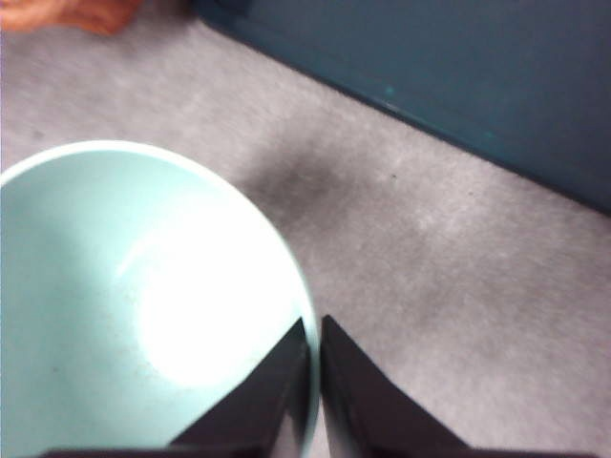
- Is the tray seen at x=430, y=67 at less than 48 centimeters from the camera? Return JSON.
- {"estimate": true}
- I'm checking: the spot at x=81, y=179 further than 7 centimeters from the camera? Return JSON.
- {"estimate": true}
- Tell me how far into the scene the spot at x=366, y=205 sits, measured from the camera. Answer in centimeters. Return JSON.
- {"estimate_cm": 20.0}
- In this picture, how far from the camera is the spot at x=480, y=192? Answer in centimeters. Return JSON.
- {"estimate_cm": 19.1}
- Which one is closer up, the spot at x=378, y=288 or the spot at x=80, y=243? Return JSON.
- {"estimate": "spot at x=80, y=243"}
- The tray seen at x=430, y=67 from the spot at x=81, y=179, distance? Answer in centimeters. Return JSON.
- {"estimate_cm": 15.4}
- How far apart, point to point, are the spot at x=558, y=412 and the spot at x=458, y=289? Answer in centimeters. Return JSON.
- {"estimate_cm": 6.1}
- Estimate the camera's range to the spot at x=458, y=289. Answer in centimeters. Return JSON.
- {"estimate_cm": 18.7}
